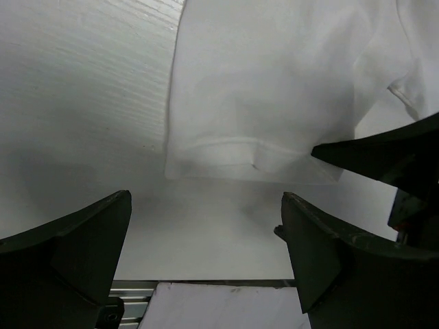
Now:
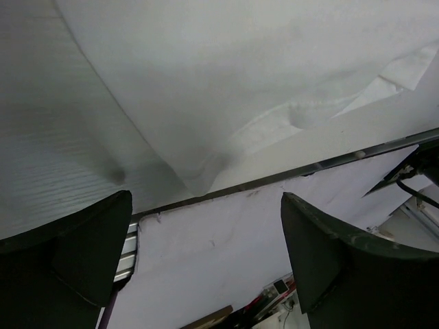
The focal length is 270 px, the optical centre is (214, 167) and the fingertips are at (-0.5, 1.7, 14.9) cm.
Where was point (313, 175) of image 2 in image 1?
[281, 289]
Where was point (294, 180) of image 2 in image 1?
[267, 290]
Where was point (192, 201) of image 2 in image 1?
[193, 282]
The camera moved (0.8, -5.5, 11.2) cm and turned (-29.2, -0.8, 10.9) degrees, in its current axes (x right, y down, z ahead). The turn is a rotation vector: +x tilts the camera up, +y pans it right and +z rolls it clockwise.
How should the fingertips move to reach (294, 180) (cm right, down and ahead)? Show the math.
Match in image 1: (267, 290)
Lens distortion: small
Corrected for the turn = (267, 290) rotated by (29.2, 0.8, -10.9) degrees = (275, 134)
Disparity in y = 134 - 180 = -46 px
Pixels from centre = 134 - 167 = -33 px
Depth = (focal length · move down - pixels from centre · move ahead) / disparity = (270 · (-5.5) - (-33) · 11.2) / (-46) = (-1485 - (-369.6)) / (-46) = -1115.4 / (-46) = 24.2 cm
Right of the camera = (x - centre x) · depth / focal length = (294 - 214) · 24.2 / 270 = 7.2 cm
Down from the camera = (y - centre y) · depth / focal length = (180 - 167) · 24.2 / 270 = 1.2 cm
From the fingertips = (right, down, depth) - fingertips = (7.2, 1.2, 24.2) - (-0.5, 1.7, 14.9) = (7.7, -0.5, 9.3) cm
If I closed now, would that point be between the fingertips? no
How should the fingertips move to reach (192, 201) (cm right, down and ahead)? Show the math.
Match in image 1: (193, 282)
Lens distortion: small
Corrected for the turn = (193, 282) rotated by (29.2, 0.8, -10.9) degrees = (206, 140)
Disparity in y = 140 - 201 = -61 px
Pixels from centre = 140 - 167 = -27 px
Depth = (focal length · move down - pixels from centre · move ahead) / disparity = (270 · (-5.5) - (-27) · 11.2) / (-61) = (-1485 - (-302.4)) / (-61) = -1182.6 / (-61) = 19.4 cm
Right of the camera = (x - centre x) · depth / focal length = (192 - 214) · 19.4 / 270 = -1.6 cm
Down from the camera = (y - centre y) · depth / focal length = (201 - 167) · 19.4 / 270 = 2.4 cm
From the fingertips = (right, down, depth) - fingertips = (-1.6, 2.4, 19.4) - (-0.5, 1.7, 14.9) = (-1.1, 0.7, 4.5) cm
If I closed now, would that point be between the fingertips? no
